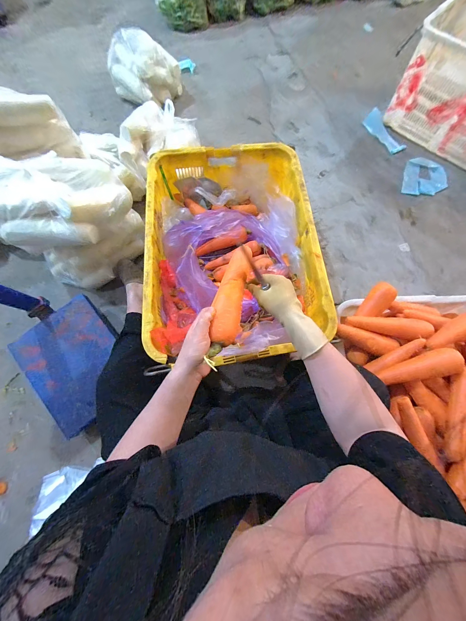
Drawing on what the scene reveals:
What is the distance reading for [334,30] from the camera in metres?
1.353

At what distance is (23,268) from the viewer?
3.220 feet

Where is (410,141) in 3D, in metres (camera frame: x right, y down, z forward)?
(0.849, -0.810, 1.095)

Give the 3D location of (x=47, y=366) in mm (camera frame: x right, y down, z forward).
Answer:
(-611, 184, 755)

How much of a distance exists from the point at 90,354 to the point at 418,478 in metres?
0.886

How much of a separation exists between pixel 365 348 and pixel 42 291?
1.199 meters

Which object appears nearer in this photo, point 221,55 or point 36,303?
point 36,303

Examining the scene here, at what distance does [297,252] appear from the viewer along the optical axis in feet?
2.280

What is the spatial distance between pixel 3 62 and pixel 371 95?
173.9cm

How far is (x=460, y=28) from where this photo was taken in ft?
3.211

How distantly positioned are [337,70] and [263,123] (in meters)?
0.543

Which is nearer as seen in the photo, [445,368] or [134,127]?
[445,368]

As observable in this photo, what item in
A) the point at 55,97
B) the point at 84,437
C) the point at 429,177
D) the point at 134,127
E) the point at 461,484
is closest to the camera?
the point at 461,484

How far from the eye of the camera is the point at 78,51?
1.188 m

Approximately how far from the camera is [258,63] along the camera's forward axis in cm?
124.0

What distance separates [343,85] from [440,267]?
1069 millimetres

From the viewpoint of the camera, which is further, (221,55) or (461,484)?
(221,55)

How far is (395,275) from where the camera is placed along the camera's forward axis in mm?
941

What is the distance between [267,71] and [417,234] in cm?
118.2

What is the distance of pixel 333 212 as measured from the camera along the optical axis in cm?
102.2

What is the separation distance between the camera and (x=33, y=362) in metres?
0.744

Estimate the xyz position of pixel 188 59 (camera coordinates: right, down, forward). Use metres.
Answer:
(-0.248, -1.405, 1.281)

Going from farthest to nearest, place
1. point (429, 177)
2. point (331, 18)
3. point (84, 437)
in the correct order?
1. point (331, 18)
2. point (429, 177)
3. point (84, 437)
